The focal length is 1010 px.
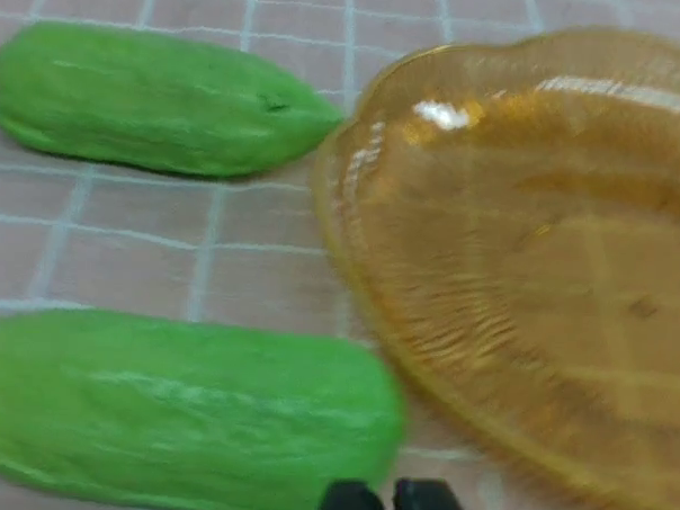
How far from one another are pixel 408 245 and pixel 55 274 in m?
0.115

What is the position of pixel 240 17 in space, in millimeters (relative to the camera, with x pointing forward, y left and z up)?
(473, 45, 109)

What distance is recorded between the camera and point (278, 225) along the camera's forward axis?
1.166 ft

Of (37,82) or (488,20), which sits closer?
(37,82)

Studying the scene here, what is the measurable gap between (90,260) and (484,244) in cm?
13.4

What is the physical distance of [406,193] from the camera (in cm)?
36.5

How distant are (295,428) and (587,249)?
0.161 m

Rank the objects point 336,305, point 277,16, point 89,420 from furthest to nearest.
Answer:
point 277,16, point 336,305, point 89,420

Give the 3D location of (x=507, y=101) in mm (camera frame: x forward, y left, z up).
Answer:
(397, -65, 60)

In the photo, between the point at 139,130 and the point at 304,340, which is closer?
the point at 304,340

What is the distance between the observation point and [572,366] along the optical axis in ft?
1.039

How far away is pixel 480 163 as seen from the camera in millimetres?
389

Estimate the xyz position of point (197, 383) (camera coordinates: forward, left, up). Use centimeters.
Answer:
(24.4, 3.4, -3.1)

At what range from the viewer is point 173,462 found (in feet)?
0.796

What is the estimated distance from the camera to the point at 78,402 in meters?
0.242

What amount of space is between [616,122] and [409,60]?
8.7 cm

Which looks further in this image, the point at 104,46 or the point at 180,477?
the point at 104,46

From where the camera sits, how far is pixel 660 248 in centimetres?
37.1

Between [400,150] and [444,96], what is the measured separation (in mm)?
32

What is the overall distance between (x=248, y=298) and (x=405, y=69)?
0.366ft

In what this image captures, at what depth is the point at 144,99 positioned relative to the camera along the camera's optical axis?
352mm

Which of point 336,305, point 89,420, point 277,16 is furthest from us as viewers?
point 277,16

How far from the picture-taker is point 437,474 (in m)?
0.276
